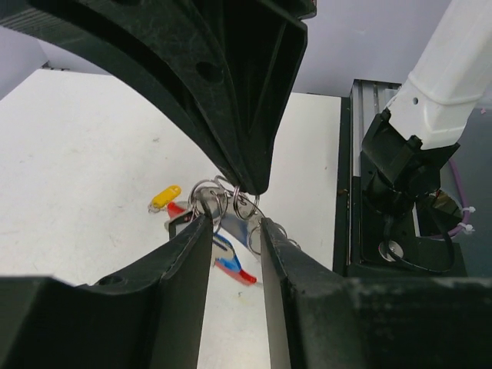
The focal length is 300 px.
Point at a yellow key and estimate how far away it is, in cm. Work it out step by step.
Position in the image: (171, 192)
Opposite edges: (149, 210), (178, 186)
Size in pixels = sqrt((178 - 149)^2 + (210 - 186)^2) = 38 px
Real size ≈ 5.6 cm
Distance from the camera = focal length * real size / size in pixels = 300 * 5.6 / 38 = 44.2 cm
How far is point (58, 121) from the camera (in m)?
0.581
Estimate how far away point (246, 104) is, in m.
0.122
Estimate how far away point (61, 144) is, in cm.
54.0
